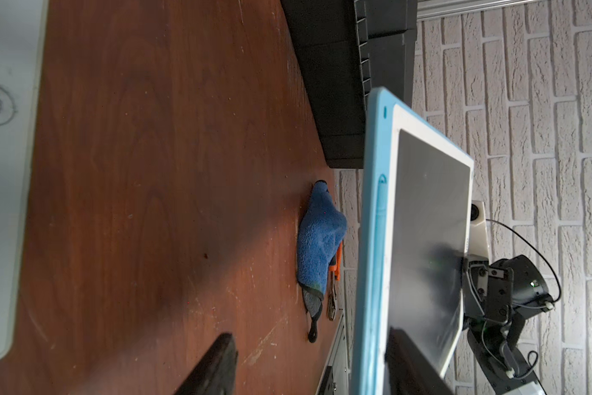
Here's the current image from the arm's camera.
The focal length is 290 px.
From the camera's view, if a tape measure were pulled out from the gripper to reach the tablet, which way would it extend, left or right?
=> Right.
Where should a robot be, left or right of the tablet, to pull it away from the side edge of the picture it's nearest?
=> Left.
